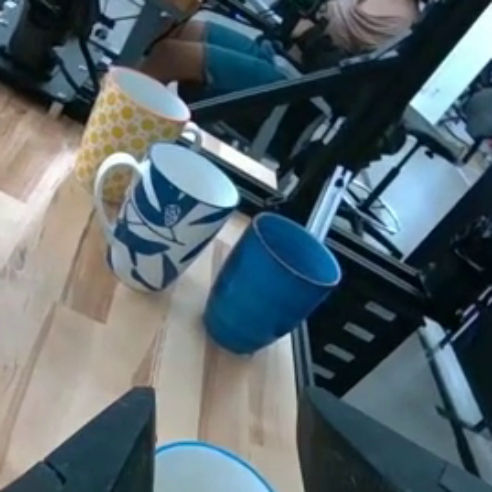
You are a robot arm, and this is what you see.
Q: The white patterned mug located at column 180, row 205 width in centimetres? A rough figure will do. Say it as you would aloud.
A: Ten centimetres
